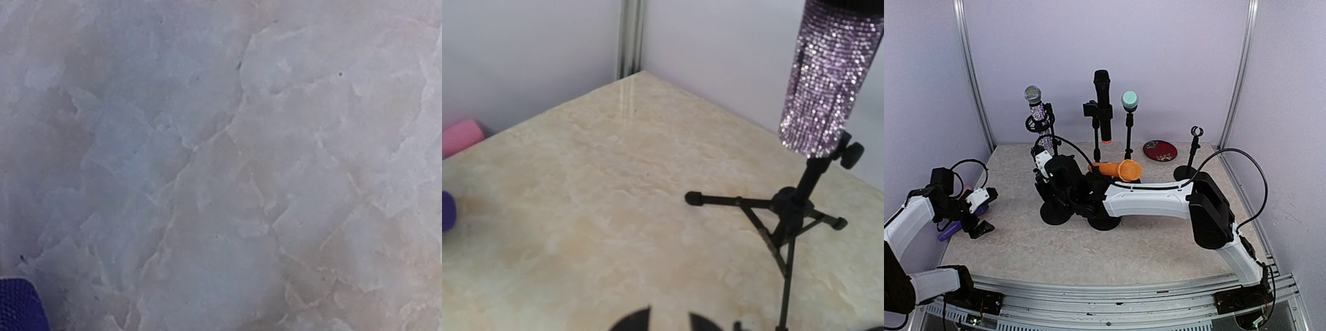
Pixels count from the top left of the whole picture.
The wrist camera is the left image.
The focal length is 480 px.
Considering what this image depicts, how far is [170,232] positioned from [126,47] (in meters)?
0.089

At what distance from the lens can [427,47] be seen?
177 millimetres

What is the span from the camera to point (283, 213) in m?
0.186

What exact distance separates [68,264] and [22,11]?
143 mm

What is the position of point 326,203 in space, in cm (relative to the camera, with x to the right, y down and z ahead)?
(4.1, 1.5, 18.1)

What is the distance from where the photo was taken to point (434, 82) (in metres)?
0.175

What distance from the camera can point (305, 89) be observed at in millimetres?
190

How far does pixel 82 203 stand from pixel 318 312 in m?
0.115

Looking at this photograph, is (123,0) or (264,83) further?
(123,0)

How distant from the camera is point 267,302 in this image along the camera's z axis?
18.3cm

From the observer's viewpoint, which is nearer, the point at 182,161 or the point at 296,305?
the point at 296,305

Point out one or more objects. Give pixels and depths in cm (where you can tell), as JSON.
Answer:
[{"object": "marbled beige table", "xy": [343, 199], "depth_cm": 18.0}, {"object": "purple mesh-headed microphone", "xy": [4, 327]}]

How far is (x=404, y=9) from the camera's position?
0.598 feet

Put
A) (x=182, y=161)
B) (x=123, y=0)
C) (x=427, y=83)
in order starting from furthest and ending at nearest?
(x=123, y=0) > (x=182, y=161) > (x=427, y=83)

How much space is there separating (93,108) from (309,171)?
10.5 cm

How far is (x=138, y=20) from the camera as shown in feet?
0.719

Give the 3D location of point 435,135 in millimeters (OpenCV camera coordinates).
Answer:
(83, -12, 172)

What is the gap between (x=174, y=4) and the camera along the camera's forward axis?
0.214 metres
